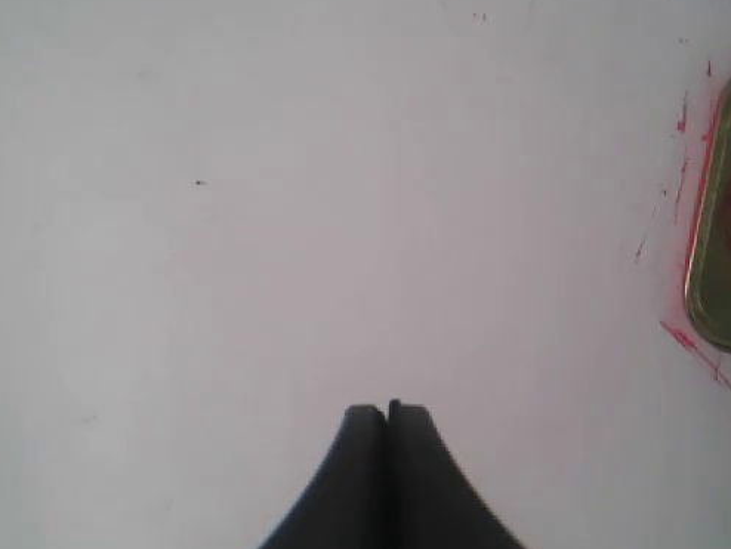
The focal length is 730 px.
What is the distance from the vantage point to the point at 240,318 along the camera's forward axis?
1.047ft

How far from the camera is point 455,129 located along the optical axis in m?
0.322

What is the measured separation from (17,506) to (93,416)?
4.9 cm

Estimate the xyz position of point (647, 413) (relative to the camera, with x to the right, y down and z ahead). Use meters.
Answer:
(0.127, 0.062, 0.329)

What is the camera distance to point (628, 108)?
323mm

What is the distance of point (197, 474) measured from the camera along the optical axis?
0.319 metres

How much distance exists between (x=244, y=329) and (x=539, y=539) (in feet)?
0.528

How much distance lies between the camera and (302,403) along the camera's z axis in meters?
0.321

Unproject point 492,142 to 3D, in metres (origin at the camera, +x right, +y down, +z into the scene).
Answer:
(0.056, -0.059, 0.322)

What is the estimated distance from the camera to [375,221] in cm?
32.1

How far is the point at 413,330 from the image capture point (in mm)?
323

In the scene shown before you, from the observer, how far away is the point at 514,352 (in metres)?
0.325

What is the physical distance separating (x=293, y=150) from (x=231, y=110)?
0.104ft

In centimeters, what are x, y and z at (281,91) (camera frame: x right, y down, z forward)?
(-3.7, -8.0, 31.8)

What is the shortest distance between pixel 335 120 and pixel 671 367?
18.6 centimetres

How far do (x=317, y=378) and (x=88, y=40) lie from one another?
0.575 feet

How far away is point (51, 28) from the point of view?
314 mm

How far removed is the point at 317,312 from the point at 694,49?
0.668 ft
